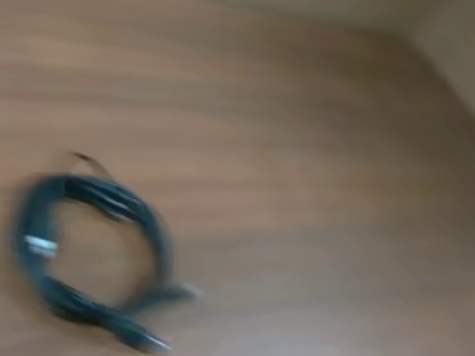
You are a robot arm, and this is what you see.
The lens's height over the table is 37.2 cm.
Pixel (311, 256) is 0.0 cm above the table.
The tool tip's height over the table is 29.5 cm.
